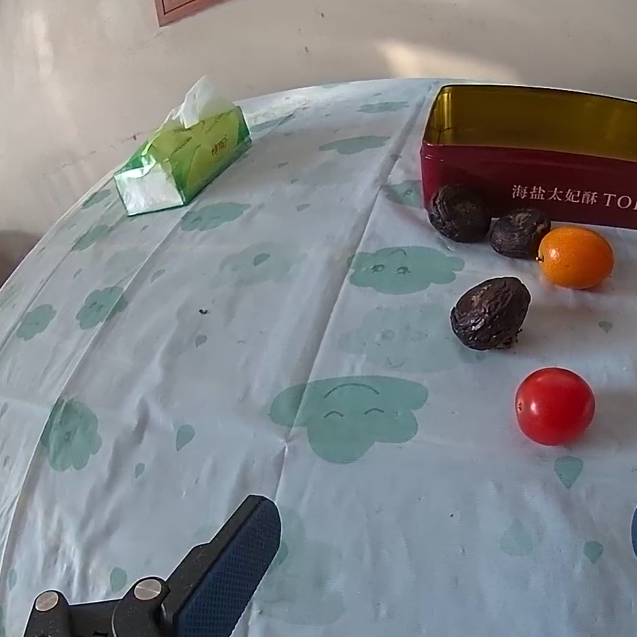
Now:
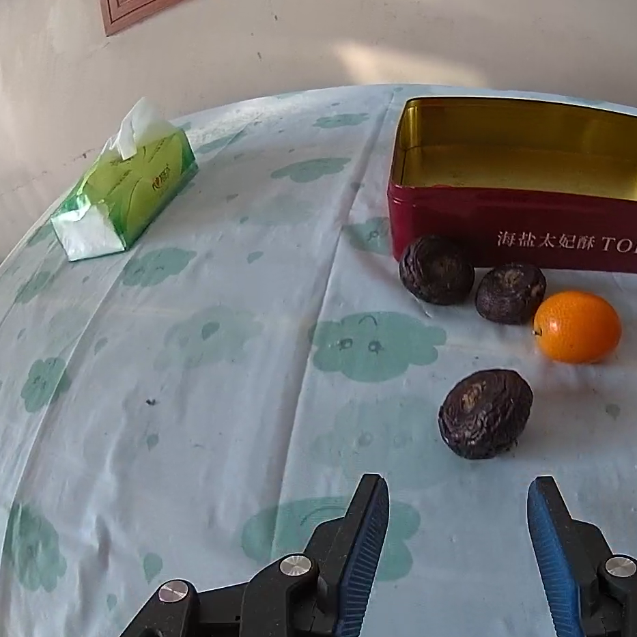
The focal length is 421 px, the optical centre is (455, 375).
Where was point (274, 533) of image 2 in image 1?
[300, 404]
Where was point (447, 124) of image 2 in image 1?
[475, 107]
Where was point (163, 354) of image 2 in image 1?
[217, 277]
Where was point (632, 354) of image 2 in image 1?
[627, 286]
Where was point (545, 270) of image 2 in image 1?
[554, 221]
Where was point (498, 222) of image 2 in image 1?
[512, 176]
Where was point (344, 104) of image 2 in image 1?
[385, 93]
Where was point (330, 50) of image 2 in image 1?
[372, 47]
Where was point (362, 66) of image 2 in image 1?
[402, 63]
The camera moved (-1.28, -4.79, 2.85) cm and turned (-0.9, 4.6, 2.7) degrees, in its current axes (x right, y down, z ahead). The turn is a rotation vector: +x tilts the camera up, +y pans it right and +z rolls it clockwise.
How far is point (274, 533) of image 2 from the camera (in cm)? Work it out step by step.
Match in image 1: (300, 404)
Lens distortion: too large to triangulate
Estimated depth ~ 14.5 cm
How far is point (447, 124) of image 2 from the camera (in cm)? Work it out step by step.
Match in image 1: (475, 107)
Lens distortion: too large to triangulate
Estimated depth ~ 32.0 cm
